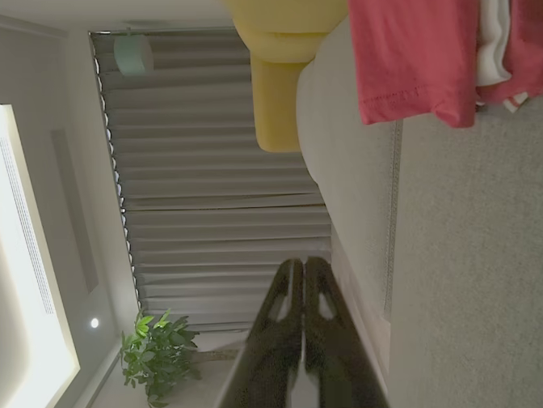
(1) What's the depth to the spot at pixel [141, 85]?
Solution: ~3.6 m.
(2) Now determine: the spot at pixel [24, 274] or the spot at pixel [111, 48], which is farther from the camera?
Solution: The spot at pixel [111, 48].
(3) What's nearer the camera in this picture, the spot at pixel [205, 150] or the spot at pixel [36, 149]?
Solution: The spot at pixel [36, 149].
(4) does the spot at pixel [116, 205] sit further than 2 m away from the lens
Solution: Yes.
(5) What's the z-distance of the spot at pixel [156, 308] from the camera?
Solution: ~4.2 m.
